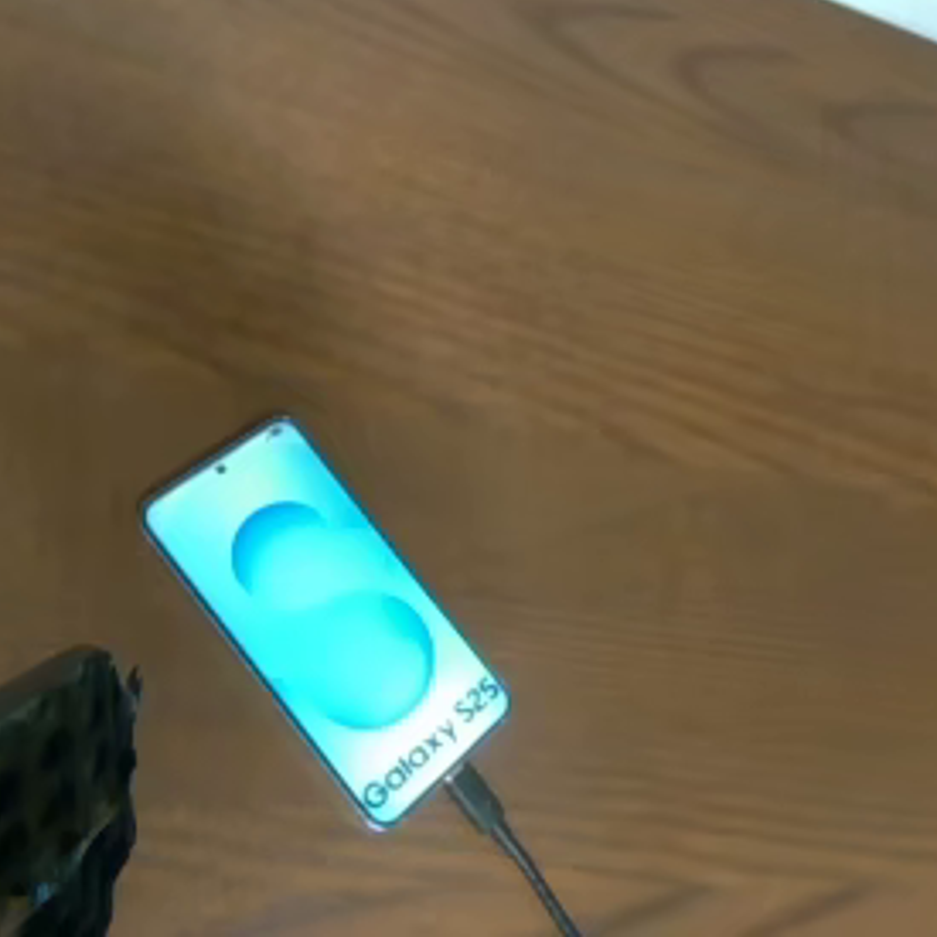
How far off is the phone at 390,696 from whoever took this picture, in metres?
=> approximately 0.405 m
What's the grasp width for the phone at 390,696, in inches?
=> approximately 2.5 in
